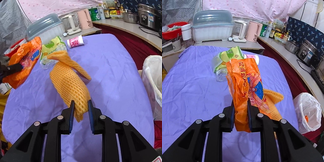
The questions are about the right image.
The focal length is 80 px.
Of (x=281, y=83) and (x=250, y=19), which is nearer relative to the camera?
(x=281, y=83)

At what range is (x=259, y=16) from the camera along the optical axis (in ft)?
2.40

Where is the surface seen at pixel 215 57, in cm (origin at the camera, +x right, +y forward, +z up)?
(-11.0, 28.2, 9.3)

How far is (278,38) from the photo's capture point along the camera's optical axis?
31.91 inches

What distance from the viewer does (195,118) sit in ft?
0.62

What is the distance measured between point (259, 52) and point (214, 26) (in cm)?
51.1

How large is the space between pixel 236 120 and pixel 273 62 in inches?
20.69

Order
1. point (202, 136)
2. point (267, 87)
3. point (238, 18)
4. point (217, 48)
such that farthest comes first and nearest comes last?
1. point (238, 18)
2. point (217, 48)
3. point (267, 87)
4. point (202, 136)

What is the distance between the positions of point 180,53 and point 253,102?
0.68 meters

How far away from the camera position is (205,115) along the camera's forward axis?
20.8 centimetres

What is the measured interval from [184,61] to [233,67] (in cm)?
38.3

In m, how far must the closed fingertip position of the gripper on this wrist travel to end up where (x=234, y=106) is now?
0.03

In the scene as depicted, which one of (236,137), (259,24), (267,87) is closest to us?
(236,137)

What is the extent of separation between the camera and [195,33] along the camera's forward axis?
18.37 inches

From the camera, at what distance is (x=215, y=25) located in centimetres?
48.2

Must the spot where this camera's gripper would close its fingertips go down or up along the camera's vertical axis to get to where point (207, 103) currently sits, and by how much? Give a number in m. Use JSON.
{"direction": "down", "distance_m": 0.043}

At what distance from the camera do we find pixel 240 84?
4.63 inches

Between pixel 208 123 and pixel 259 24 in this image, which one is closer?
pixel 208 123

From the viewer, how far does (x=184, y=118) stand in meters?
0.17

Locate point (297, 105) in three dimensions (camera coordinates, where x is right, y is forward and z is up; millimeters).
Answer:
(282, 306, -125)

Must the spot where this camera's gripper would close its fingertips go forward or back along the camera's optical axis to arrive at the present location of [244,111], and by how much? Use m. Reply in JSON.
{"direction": "back", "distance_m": 0.034}

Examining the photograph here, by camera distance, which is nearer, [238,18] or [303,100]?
[303,100]

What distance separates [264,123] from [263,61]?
0.48 m

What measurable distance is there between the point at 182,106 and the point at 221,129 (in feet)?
0.78

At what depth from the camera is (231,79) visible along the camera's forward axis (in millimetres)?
122

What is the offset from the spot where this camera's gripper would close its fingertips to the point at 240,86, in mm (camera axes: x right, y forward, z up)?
(0, -14, 27)

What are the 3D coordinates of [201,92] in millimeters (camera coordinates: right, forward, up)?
(-156, 253, -43)
